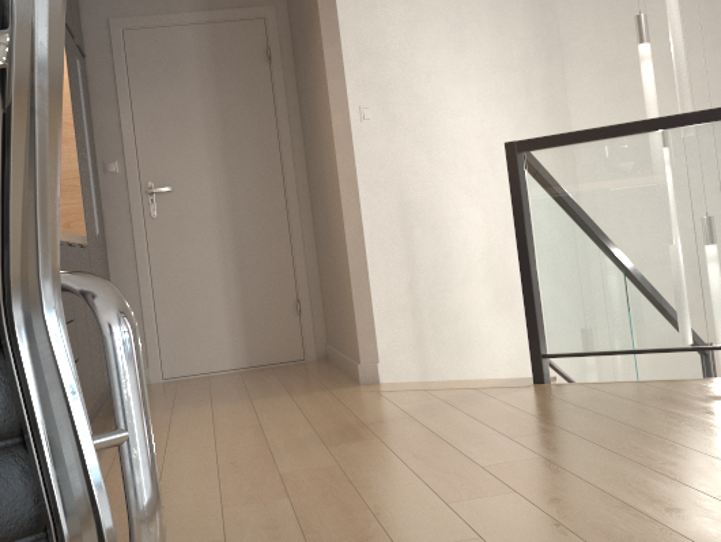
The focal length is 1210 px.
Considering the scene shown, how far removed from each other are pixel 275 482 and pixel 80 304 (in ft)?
6.39

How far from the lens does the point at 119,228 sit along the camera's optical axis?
279 inches

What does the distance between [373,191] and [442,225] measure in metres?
0.59

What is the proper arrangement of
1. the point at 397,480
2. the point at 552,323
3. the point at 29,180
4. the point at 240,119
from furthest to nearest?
the point at 240,119 > the point at 552,323 > the point at 397,480 > the point at 29,180

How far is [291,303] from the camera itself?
7213 millimetres

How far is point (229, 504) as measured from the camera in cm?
333

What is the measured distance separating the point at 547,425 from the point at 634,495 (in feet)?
3.63

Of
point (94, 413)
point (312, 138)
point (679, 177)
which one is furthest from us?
point (312, 138)

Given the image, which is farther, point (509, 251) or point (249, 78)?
point (249, 78)

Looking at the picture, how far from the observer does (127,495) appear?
78 cm

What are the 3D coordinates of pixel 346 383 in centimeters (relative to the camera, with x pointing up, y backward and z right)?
(-54, -586, -7)

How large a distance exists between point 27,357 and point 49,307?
3 cm

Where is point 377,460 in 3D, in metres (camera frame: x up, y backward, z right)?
(-0.57, -3.69, 0.05)

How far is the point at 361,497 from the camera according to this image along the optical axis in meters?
3.19

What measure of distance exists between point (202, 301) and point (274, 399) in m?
1.71

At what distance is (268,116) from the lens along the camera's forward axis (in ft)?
23.6

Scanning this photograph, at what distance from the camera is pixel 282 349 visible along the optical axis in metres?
7.20

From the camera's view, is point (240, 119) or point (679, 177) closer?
point (679, 177)

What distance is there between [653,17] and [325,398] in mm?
3641

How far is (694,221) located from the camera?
14.7 feet

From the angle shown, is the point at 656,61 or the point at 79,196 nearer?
the point at 79,196

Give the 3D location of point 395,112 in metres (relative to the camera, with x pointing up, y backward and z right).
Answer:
(0.78, -5.93, 0.17)

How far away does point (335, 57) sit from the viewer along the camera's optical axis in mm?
5664
